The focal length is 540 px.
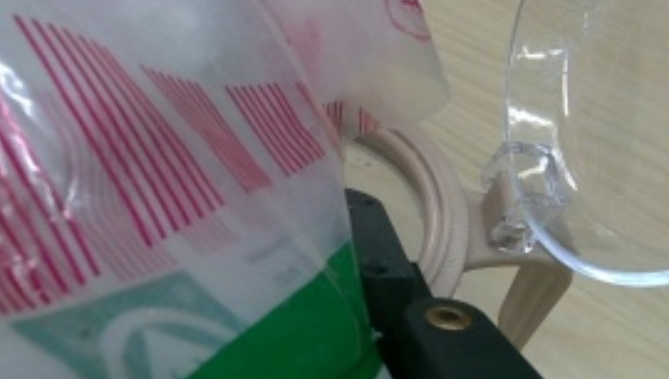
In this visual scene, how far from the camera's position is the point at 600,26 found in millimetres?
119

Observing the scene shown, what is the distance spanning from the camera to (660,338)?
0.693ft

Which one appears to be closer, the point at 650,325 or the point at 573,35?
the point at 573,35

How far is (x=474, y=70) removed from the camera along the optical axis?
297 millimetres

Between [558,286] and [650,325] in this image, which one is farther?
[650,325]

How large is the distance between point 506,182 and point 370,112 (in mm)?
37

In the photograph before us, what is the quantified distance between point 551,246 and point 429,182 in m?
0.026

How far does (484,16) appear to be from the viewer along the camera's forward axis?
0.326 meters

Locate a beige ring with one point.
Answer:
(437, 209)

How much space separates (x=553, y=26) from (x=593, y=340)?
0.451 ft

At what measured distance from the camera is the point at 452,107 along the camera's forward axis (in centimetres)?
27.9

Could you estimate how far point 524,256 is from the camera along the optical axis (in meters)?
0.124

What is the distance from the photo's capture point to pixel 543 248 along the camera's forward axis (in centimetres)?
12.0

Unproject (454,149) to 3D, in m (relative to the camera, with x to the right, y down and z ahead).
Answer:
(0.056, -0.019, 0.262)

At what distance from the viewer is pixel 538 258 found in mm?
125

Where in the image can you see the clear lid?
[652, 87]

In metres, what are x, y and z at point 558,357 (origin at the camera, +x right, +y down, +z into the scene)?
(0.081, 0.062, 0.204)
